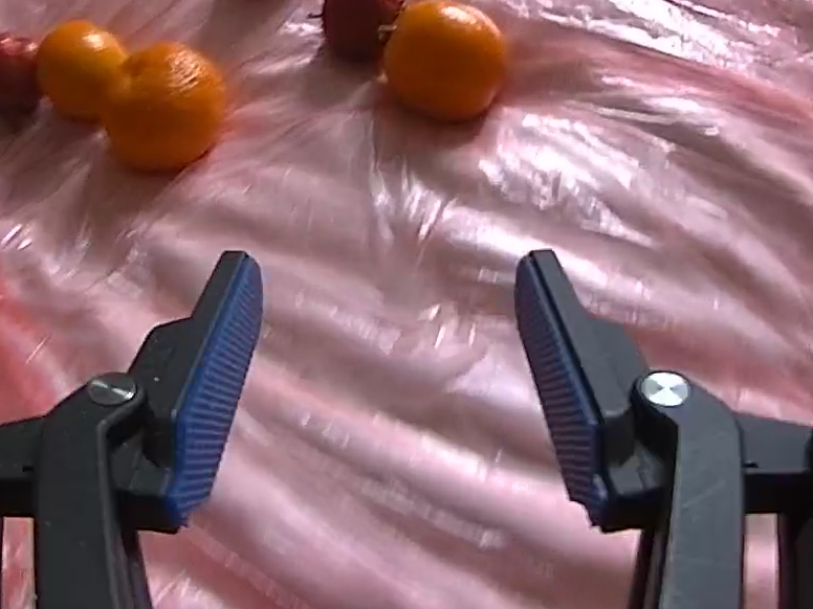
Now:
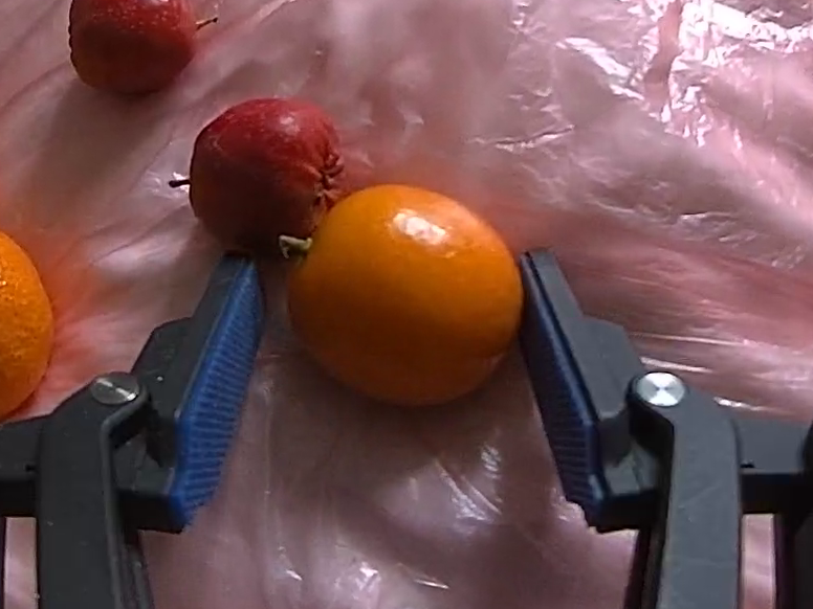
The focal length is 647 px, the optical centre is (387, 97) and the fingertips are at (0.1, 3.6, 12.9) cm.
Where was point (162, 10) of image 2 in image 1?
out of view
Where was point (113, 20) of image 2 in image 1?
out of view
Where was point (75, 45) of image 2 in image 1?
out of view
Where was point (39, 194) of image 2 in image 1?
[207, 44]
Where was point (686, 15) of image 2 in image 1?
out of view
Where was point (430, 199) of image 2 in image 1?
[460, 5]
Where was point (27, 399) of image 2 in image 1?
[205, 150]
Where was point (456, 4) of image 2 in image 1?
out of view
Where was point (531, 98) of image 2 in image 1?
out of view
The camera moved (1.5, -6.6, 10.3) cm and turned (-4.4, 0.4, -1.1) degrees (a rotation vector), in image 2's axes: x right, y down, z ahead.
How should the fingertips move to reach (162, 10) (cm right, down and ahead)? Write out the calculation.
In image 1: out of view, so can't triangulate
Estimated depth ≈ 14.5 cm
Right of the camera ≈ -5.3 cm
Down from the camera ≈ -2.0 cm
Offset = (right, down, depth) - fingertips = (-5.3, -2.0, 14.5) - (0.1, 3.6, 12.9) = (-5.4, -5.6, 1.6) cm
Between the fingers? no
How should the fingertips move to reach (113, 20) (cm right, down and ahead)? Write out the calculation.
In image 1: out of view, so can't triangulate
Estimated depth ≈ 14.2 cm
Right of the camera ≈ -6.5 cm
Down from the camera ≈ -1.8 cm
Offset = (right, down, depth) - fingertips = (-6.5, -1.8, 14.2) - (0.1, 3.6, 12.9) = (-6.6, -5.4, 1.3) cm
Between the fingers? no
